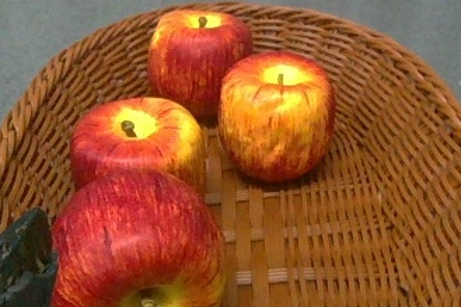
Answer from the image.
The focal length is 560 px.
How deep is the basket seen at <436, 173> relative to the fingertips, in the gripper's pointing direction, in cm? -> ~14.7 centimetres
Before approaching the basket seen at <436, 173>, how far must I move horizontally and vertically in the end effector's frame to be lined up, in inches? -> 3.9 inches to the right, 4.1 inches down
